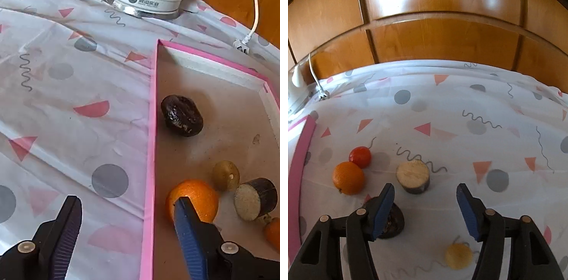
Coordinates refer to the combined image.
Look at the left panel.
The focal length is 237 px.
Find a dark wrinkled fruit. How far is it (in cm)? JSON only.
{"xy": [181, 115], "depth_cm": 21.0}
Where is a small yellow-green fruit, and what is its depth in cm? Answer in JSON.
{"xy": [226, 175], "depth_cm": 19.4}
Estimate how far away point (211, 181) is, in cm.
21.0
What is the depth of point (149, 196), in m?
0.172
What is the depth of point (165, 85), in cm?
27.7
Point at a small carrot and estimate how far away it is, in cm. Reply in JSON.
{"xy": [279, 236], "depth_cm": 17.2}
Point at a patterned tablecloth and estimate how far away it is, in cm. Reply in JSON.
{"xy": [5, 109], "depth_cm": 21.0}
